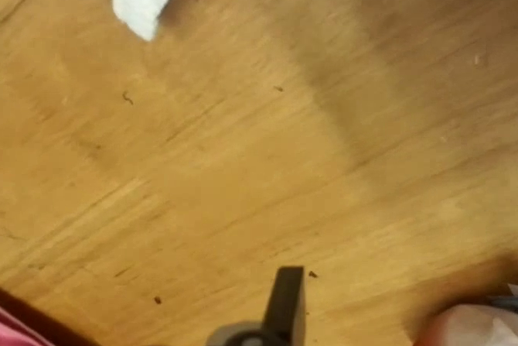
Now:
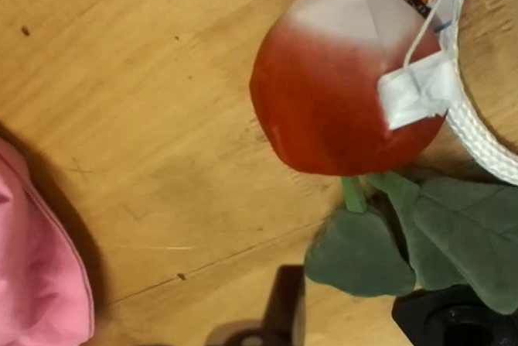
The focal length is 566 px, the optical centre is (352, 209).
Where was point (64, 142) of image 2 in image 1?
out of view
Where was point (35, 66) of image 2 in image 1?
[163, 324]
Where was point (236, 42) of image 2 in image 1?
[365, 318]
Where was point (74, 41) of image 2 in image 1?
[205, 309]
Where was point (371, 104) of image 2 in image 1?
out of view
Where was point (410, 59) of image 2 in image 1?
out of view
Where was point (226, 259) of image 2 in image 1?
out of view
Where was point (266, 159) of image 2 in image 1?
out of view
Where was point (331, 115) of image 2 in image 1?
out of view
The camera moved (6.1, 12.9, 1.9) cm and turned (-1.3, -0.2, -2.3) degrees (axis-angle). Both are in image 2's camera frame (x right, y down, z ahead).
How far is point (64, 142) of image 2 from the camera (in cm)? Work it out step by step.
Same point in image 1: out of view, so can't triangulate
Depth by eye ≈ 33.2 cm
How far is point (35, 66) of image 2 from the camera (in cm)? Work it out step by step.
Same point in image 1: (163, 324)
Lens distortion: small
With the camera's turn undone = (163, 324) rotated by (1.3, 0.2, 2.3) degrees = (162, 303)
Shift in y = 303 − 66 = 237 px
Pixels from centre = 303 − 209 = 94 px
Depth = (focal length × move down − pixels from centre × move ahead) / shift = (566 × 12.9 − 94 × 1.9) / 237 = (7301.4 − 178.6) / 237 = 7122.8 / 237 = 30.1 cm
